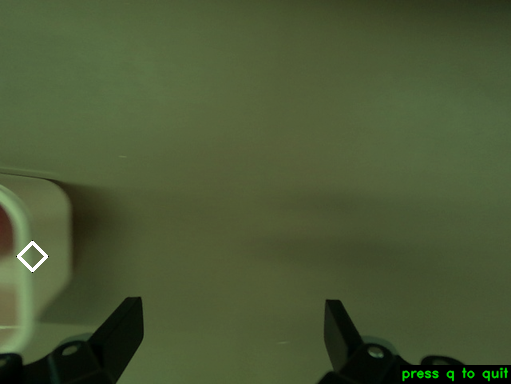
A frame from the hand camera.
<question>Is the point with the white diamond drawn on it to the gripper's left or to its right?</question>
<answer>Left.</answer>
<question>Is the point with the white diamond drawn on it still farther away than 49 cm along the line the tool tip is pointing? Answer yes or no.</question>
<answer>No.</answer>
